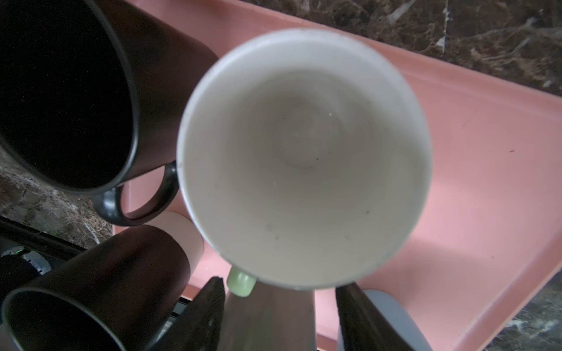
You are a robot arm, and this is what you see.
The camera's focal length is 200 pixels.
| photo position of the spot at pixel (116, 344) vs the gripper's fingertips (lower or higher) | lower |
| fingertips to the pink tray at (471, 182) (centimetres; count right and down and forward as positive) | 14.7, -1.5, 7.3 |
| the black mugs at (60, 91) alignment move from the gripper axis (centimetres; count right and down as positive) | -11.9, -7.8 |
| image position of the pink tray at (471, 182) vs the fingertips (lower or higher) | higher |
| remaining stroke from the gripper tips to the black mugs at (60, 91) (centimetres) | 5.0 |
